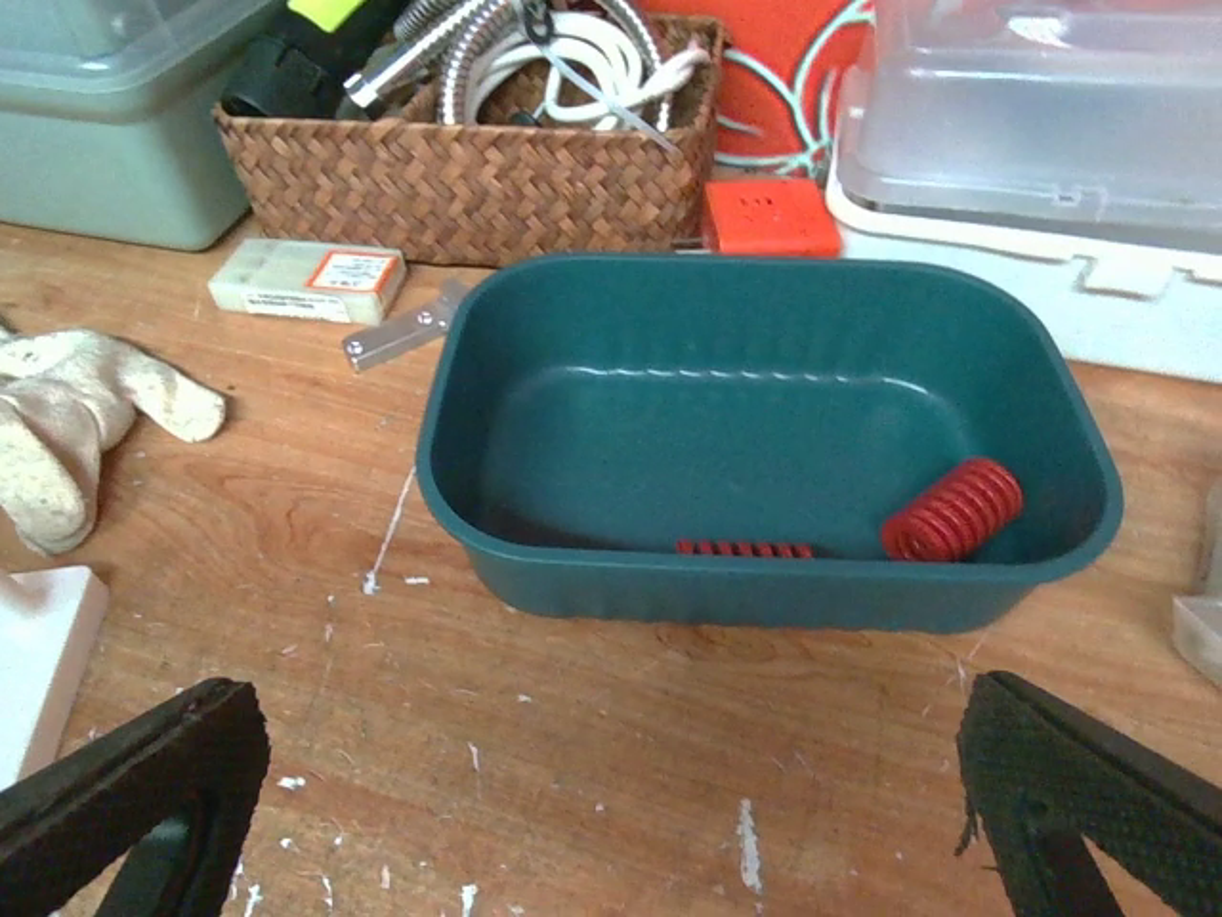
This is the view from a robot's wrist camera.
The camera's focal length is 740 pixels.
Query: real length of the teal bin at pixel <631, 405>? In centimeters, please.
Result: About 24.2 centimetres.
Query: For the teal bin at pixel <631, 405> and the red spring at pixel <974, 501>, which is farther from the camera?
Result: The teal bin.
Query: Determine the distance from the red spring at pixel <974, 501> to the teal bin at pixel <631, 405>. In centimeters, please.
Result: About 15.5 centimetres.
